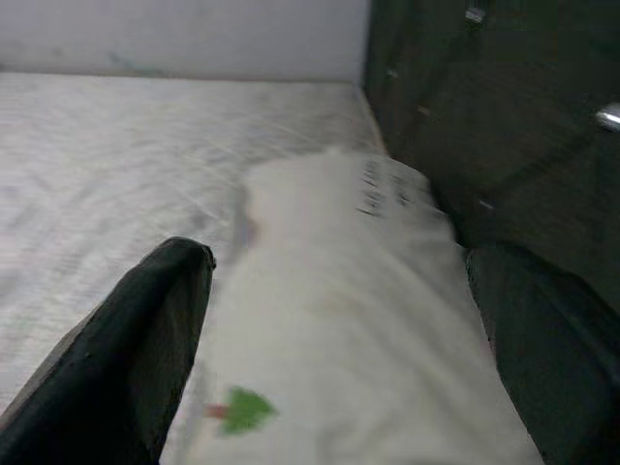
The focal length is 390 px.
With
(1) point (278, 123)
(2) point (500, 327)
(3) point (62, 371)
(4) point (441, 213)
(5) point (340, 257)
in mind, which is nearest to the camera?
(3) point (62, 371)

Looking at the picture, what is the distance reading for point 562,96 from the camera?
13.63 inches

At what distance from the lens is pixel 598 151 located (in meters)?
0.30

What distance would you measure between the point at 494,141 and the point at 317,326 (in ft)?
0.97

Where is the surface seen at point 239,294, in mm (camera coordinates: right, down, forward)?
(-68, 61, 373)

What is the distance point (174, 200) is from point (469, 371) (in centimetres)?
62.7

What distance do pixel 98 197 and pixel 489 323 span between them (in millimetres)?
824

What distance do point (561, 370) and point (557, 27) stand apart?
0.40 metres

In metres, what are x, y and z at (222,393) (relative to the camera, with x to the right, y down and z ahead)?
(-0.071, 0.130, 0.311)

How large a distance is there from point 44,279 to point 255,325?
425 millimetres

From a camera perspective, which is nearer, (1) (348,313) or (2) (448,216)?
(1) (348,313)

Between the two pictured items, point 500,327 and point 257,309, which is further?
point 257,309

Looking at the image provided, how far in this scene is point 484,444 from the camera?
0.907 ft

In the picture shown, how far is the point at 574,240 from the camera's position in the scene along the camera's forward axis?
0.33 m

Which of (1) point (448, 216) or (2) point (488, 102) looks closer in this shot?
(2) point (488, 102)

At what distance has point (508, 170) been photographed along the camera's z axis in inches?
16.75

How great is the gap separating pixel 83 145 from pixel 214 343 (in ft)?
2.67

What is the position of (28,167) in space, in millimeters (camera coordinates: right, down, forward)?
(-616, -136, 854)

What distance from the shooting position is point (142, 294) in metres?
0.07

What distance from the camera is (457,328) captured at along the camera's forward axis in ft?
1.15

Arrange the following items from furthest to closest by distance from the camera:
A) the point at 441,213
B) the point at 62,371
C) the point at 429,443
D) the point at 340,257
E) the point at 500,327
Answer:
the point at 441,213
the point at 340,257
the point at 429,443
the point at 500,327
the point at 62,371

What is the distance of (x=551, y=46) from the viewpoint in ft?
1.19

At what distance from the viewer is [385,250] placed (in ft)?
1.35
